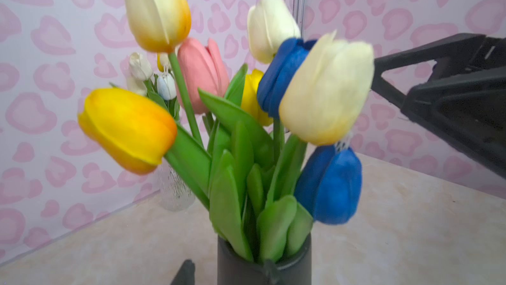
Sweeping your gaze down the frame from its upper edge, which would you notice first, the yellow-orange tulip seen at [250, 88] or the black vase?
the yellow-orange tulip
To approach the black vase from its side facing away from the gripper, should you come in from the right or left, in the camera's view?
right
Suppose the picture is rotated 360 degrees. Which side of the gripper would the black vase then be on, left or right?
right
To help someone find the yellow tulip seen at [158, 13], should I tell them to look left of the yellow-orange tulip seen at [250, 88] in the image?
yes
